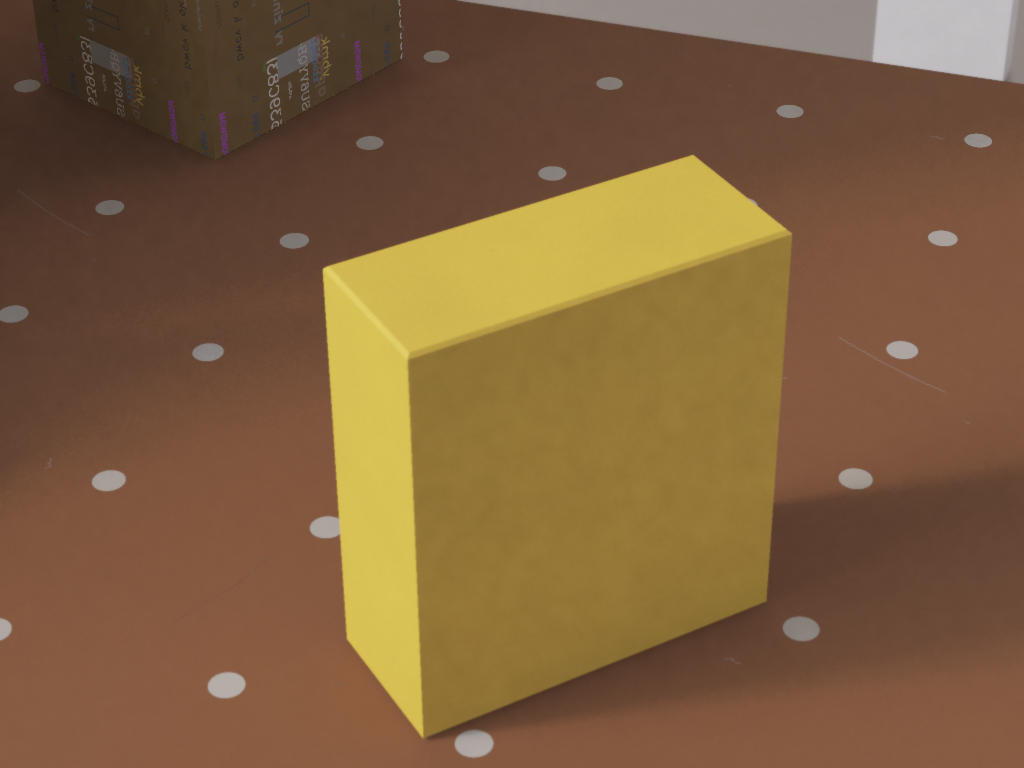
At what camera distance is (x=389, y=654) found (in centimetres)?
47.2

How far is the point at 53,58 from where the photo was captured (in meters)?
0.681

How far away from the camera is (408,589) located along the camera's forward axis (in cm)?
45.1

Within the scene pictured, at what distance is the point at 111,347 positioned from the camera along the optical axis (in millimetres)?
581

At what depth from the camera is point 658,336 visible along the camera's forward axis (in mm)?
444

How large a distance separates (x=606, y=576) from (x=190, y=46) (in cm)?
23.3

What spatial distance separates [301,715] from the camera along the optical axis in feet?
1.560

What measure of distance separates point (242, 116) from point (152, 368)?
107mm

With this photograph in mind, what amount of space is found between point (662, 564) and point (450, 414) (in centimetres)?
7.2

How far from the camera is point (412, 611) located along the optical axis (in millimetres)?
452

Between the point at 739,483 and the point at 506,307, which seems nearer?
the point at 506,307

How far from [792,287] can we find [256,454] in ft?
0.479

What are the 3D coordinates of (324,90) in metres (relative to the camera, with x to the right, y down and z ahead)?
(-0.053, -0.084, 0.677)

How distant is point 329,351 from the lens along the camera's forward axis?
1.476ft

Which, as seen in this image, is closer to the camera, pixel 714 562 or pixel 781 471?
pixel 714 562

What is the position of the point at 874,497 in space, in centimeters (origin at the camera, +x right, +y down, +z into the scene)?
(8.1, 2.5, 53.1)

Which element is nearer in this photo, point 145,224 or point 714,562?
point 714,562
